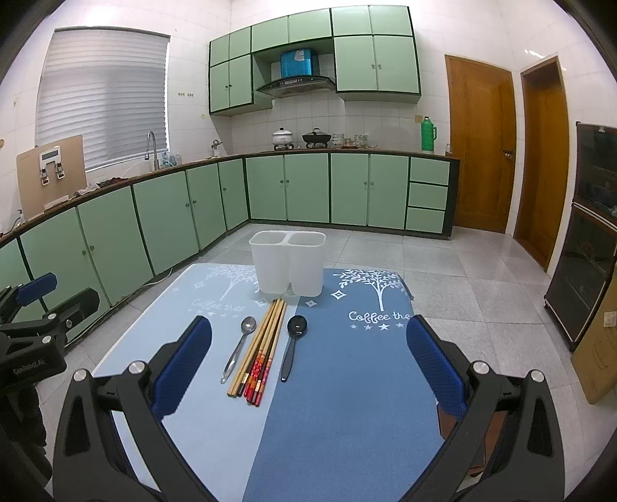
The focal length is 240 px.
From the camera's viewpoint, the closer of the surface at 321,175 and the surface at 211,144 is the surface at 321,175.
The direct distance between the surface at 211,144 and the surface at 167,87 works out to 3.2 ft.
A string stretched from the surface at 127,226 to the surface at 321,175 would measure 5.6 ft.
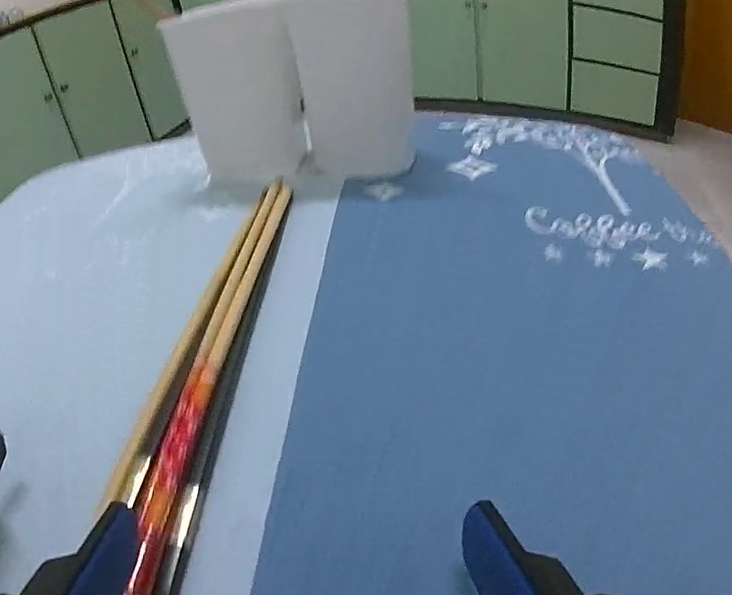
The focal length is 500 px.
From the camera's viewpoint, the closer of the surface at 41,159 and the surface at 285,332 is the surface at 285,332.
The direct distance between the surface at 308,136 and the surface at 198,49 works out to 0.3 ft.
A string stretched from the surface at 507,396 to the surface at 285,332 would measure 0.3 ft.
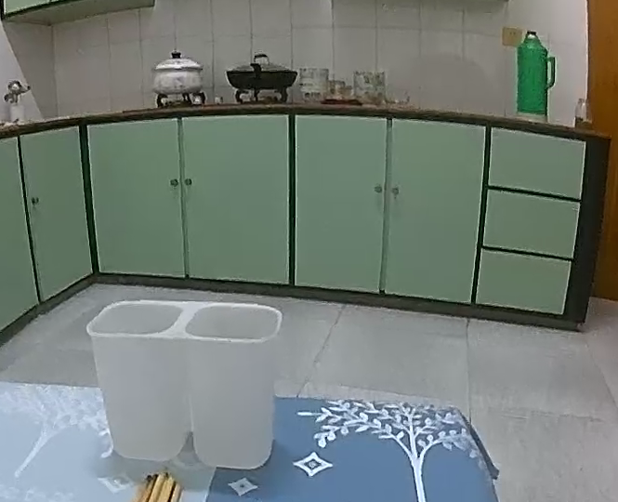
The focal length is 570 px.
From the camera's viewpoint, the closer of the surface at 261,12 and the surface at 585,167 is the surface at 585,167.
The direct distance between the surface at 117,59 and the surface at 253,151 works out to 3.8 ft.
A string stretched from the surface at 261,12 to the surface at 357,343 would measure 5.5 ft.
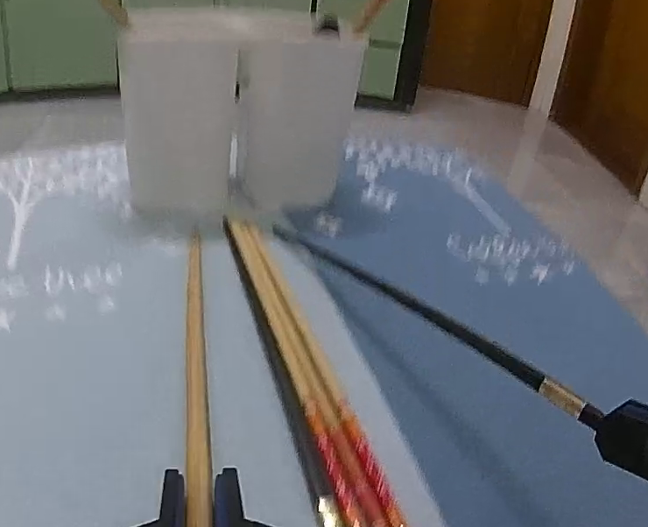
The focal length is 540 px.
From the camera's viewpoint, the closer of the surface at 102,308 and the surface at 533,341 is the surface at 102,308.
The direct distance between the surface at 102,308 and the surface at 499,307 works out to 0.8 ft.
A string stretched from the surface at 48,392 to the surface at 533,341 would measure 0.9 ft.
